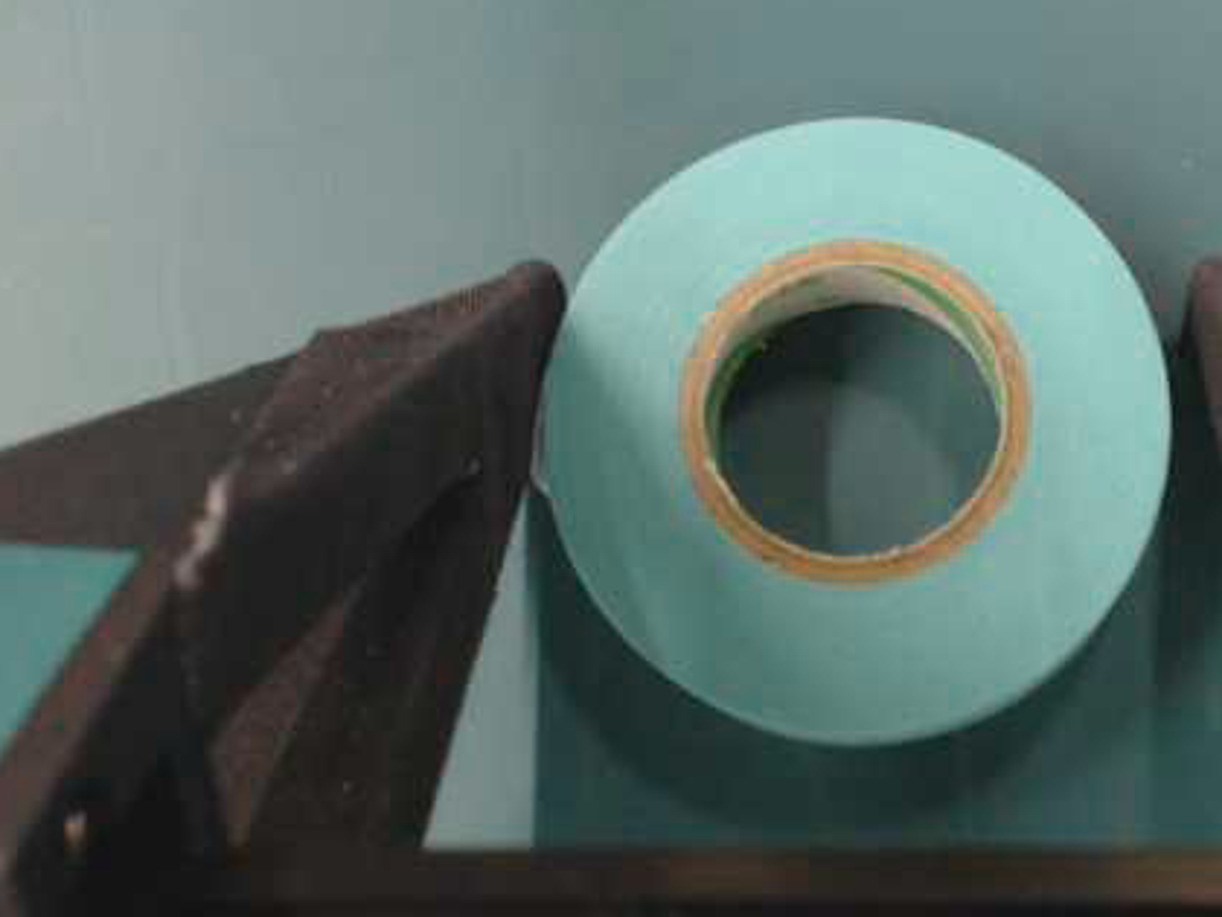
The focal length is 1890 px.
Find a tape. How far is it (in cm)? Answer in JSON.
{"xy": [903, 641], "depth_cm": 15.5}
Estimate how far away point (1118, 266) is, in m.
0.163
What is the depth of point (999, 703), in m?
0.154
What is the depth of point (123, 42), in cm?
18.7
